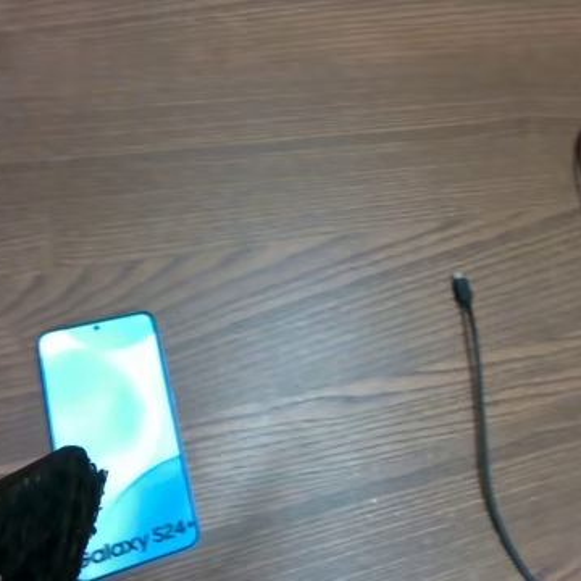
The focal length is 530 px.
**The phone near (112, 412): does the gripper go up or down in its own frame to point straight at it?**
Down.

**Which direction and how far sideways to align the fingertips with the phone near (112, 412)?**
15.6 cm to the left.

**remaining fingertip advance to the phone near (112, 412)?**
20.0 cm.

